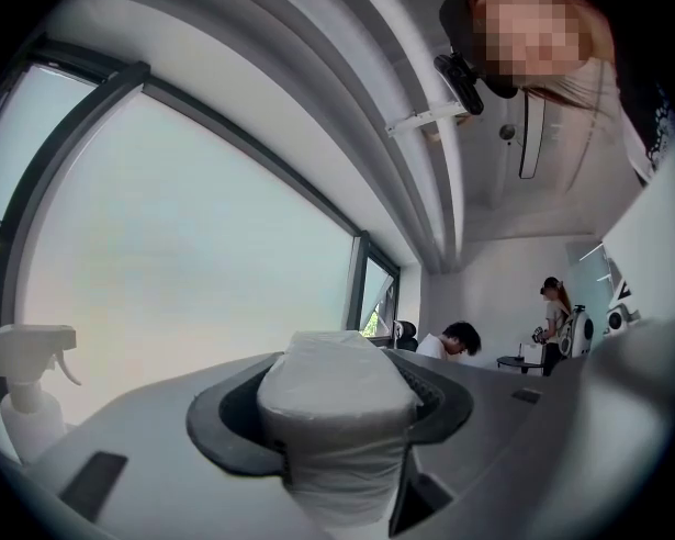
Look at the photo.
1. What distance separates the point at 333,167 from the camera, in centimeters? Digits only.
74.9
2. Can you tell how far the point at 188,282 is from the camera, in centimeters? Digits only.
46.1
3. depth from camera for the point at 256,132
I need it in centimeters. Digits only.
57.3
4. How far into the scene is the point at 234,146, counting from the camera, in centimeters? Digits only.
58.6
